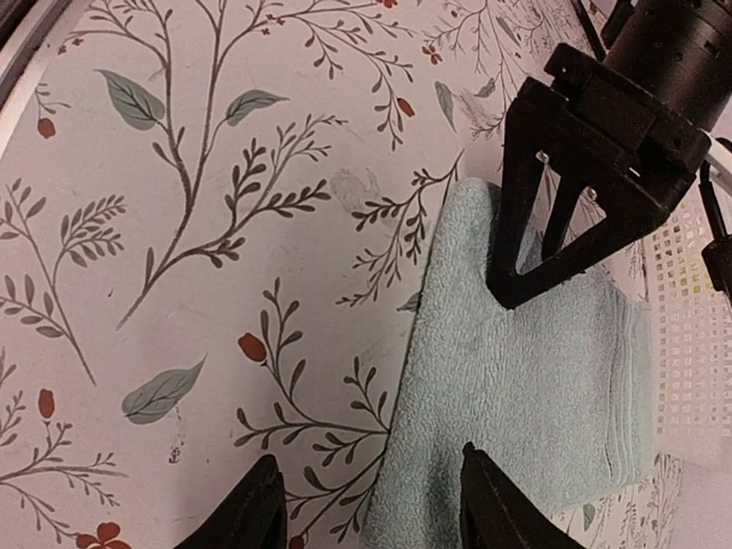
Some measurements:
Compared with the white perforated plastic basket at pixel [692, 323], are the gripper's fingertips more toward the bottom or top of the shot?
bottom
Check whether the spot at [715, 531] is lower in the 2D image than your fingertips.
yes
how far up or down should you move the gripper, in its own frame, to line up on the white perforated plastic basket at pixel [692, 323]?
6.5 centimetres down
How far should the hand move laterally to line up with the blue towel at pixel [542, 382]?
8.8 centimetres right
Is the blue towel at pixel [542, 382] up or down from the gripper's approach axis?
down
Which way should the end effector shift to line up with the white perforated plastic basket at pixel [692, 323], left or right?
right
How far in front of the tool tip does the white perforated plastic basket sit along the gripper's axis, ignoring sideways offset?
about 15.3 centimetres
